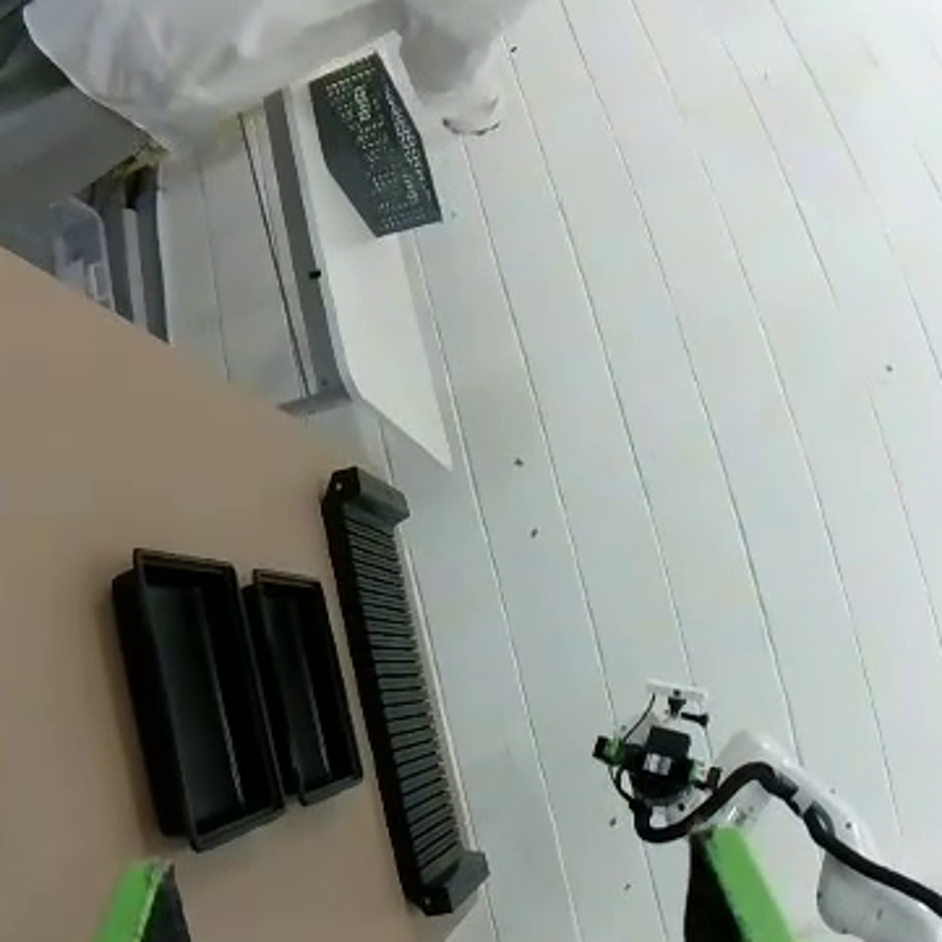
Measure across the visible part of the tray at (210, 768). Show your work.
Real size ≈ 19.2 cm
Edges: (166, 553), (226, 842)
Apparent size = √((226 - 166)² + (842 - 553)²) = 295 px
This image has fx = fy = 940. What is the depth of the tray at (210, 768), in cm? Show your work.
Depth = focal length · real size / apparent size = 940 · 19.2 / 295 = 61.2 cm
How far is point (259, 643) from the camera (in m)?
0.716
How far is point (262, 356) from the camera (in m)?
2.422
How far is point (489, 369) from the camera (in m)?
2.301
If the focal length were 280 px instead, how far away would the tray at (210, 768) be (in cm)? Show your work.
Depth = focal length · real size / apparent size = 280 · 19.2 / 295 = 18.2 cm
